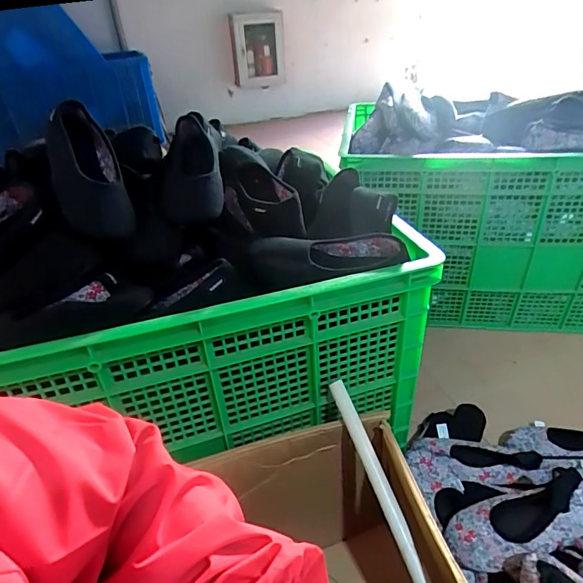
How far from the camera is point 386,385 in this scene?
2.556 feet

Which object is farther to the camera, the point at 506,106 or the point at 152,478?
the point at 506,106

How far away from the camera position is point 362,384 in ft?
2.50

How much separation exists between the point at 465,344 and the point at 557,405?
26.9 centimetres

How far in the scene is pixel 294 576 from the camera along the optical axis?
11.81 inches

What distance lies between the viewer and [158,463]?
0.33 metres

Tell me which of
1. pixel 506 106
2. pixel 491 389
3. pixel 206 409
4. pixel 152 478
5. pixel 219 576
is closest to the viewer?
pixel 219 576

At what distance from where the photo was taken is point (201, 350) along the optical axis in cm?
61.6

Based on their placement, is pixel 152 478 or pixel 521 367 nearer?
pixel 152 478

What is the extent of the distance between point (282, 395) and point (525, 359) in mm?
764

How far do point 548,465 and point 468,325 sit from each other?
0.53 m

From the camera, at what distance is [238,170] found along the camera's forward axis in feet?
2.62

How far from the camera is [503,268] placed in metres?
1.19

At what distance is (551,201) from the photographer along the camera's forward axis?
42.51 inches

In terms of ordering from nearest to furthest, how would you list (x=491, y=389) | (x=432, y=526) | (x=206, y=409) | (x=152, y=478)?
1. (x=152, y=478)
2. (x=432, y=526)
3. (x=206, y=409)
4. (x=491, y=389)

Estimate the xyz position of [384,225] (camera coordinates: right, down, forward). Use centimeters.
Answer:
(16.3, -11.4, 77.1)

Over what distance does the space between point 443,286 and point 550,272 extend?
272 mm

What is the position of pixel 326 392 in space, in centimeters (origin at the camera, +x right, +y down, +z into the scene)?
(6.0, 17.1, 74.3)

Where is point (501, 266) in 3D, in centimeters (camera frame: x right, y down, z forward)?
(56.5, -6.8, 118.6)

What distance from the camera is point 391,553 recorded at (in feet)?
2.72

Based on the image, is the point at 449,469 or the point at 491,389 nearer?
the point at 449,469

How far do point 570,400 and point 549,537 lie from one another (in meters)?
0.45

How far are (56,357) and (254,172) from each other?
0.45 meters
